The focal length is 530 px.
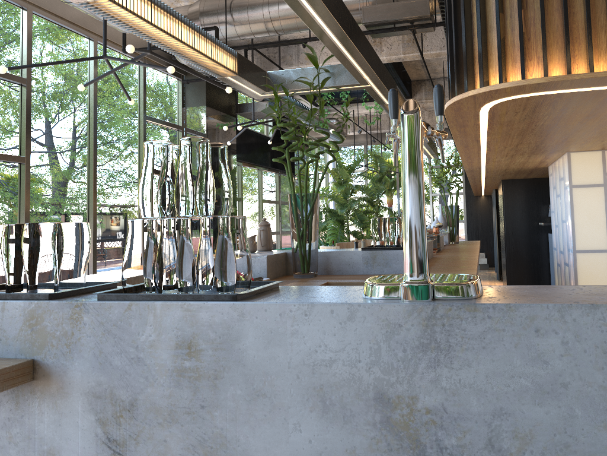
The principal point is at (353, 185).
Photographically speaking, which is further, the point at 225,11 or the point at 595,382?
the point at 225,11

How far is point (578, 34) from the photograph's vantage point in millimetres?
2601

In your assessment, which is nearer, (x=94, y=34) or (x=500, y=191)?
(x=94, y=34)

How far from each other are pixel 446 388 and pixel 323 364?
0.28 meters

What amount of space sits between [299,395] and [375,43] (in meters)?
7.72

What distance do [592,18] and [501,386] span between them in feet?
6.95

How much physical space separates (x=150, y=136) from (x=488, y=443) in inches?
287

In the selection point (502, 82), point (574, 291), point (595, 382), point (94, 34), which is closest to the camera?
point (595, 382)

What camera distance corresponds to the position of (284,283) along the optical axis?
2.98 metres

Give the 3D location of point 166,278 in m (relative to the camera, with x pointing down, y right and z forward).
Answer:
(0.24, -0.48, 1.35)

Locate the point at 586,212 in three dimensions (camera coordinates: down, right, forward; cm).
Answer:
(27, 233, 527)

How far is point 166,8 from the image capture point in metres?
2.55

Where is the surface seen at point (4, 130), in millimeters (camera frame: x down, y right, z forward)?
(-550, -3469, 5226)

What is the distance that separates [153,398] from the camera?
1297 mm

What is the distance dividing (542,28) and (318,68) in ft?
5.13

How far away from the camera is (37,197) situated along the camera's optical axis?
18.3 ft

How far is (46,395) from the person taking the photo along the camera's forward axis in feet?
4.50

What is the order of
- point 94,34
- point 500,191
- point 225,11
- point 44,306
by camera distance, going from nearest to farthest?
point 44,306 → point 225,11 → point 94,34 → point 500,191

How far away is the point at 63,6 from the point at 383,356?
20.6 feet

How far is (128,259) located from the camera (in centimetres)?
140

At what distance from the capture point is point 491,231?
1484 cm

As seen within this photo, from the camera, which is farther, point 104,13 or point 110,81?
point 110,81

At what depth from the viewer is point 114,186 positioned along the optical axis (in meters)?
6.76
